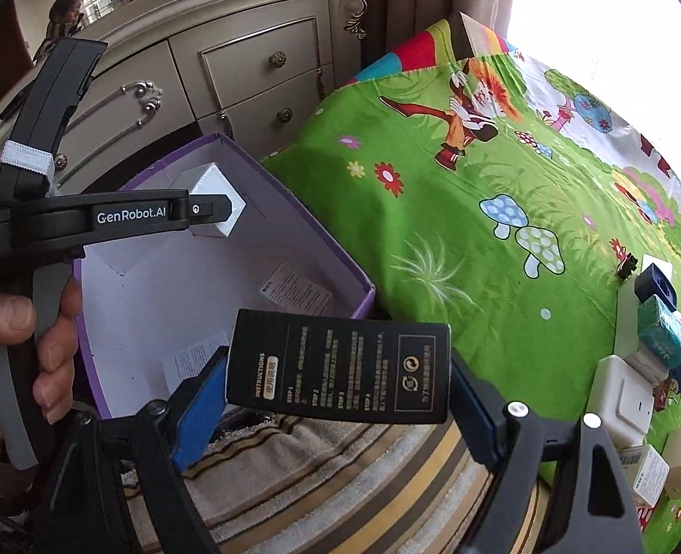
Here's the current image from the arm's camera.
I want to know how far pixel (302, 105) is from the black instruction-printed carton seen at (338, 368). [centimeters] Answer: 51.5 cm.
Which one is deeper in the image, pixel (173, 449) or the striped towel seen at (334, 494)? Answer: The striped towel seen at (334, 494).
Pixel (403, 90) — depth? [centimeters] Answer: 28.8 cm.
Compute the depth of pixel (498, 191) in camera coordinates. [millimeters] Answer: 254 mm.
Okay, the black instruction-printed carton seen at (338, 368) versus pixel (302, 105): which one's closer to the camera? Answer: The black instruction-printed carton seen at (338, 368).
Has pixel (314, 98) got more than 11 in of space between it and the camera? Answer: Yes.
